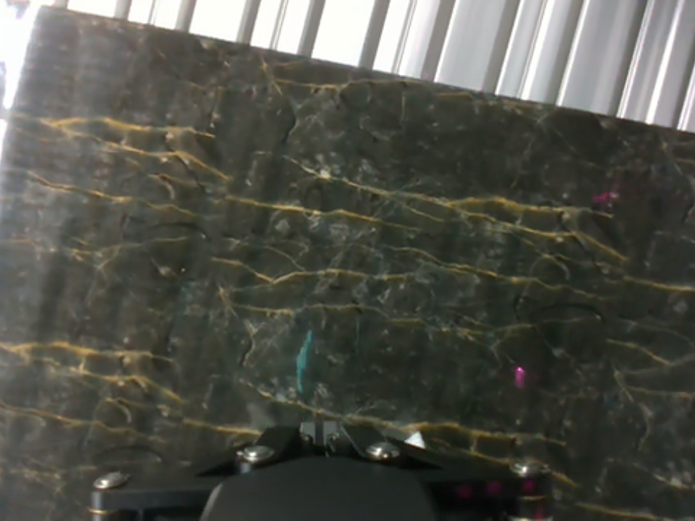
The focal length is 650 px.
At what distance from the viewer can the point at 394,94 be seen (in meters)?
0.419

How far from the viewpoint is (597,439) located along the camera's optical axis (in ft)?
1.406

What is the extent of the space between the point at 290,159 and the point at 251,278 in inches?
3.19

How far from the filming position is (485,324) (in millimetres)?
425

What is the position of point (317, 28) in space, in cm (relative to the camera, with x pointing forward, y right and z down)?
(41.9, -1.9, -14.9)

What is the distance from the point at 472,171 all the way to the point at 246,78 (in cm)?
15.7

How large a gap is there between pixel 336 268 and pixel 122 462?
18.9 centimetres

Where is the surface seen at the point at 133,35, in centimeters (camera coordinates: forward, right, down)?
(41.6, -13.7, -14.4)

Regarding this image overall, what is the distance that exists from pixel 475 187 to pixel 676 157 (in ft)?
0.420

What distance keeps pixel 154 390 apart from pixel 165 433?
0.097 ft

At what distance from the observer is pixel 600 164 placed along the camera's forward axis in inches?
16.58

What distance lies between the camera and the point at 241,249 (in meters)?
0.422

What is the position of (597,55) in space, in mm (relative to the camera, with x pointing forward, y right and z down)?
(421, 159, -130)

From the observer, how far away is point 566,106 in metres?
0.422

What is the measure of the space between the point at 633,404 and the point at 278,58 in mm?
318

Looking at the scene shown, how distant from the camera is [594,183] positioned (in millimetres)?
422

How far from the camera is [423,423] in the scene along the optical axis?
1.402ft

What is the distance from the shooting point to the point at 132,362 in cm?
42.5
